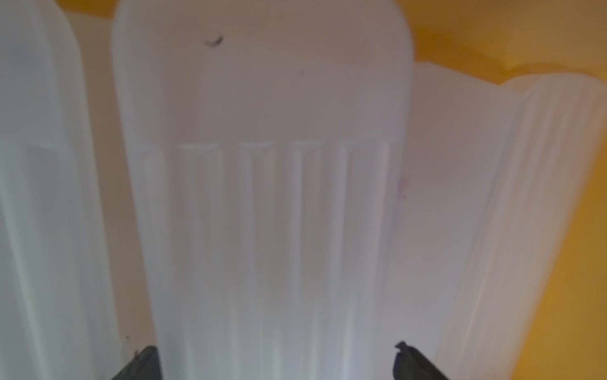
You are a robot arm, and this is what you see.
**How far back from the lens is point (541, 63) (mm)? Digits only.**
130

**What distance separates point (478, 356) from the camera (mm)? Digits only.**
195

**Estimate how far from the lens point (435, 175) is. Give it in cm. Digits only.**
13.5

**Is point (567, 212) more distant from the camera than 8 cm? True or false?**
True

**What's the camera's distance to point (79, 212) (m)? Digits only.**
0.077

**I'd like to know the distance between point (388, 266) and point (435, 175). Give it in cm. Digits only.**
4.6

